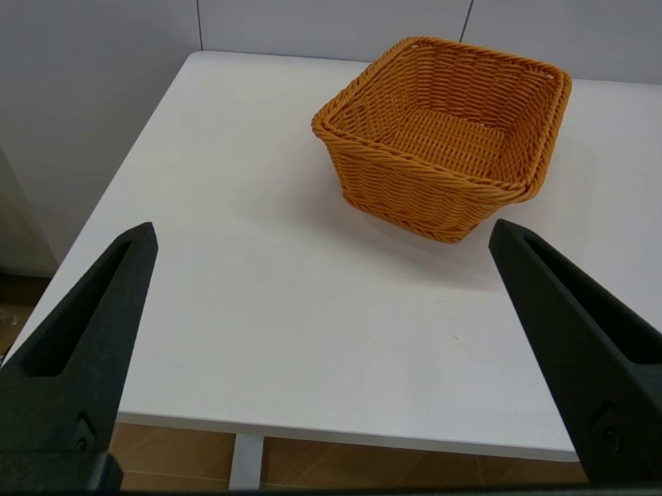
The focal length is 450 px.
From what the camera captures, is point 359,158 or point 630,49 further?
point 630,49

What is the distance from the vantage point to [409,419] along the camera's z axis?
0.966ft

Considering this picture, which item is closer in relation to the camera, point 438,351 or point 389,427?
point 389,427

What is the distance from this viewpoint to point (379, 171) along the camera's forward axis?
38.0 centimetres

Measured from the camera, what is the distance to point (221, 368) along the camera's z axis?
304 mm

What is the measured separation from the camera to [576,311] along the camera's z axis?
8.8 centimetres

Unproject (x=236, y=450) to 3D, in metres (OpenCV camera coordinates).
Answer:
(-0.205, 0.440, 0.941)

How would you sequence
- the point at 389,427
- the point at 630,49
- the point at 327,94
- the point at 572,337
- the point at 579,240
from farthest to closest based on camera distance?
the point at 630,49
the point at 327,94
the point at 579,240
the point at 389,427
the point at 572,337

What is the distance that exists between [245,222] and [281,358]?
0.15m

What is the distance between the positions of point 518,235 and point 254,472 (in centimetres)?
95.6

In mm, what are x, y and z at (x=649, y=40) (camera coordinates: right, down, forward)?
(465, -303, 687)

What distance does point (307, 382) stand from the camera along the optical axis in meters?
0.30

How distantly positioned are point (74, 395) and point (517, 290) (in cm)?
9.7

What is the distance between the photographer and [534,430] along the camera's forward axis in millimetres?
300

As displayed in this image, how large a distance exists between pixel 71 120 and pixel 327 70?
0.47 meters

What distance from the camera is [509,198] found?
1.108 ft

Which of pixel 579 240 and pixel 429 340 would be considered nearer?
pixel 429 340

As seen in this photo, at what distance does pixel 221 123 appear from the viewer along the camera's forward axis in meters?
0.54

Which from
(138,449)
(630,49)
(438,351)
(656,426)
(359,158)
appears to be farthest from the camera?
(138,449)

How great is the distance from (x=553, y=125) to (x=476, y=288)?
0.17 m

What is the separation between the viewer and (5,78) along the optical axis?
0.71 m

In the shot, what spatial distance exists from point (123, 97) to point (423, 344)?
67.1 cm

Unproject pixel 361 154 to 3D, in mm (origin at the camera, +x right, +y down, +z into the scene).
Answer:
(24, -76, 368)
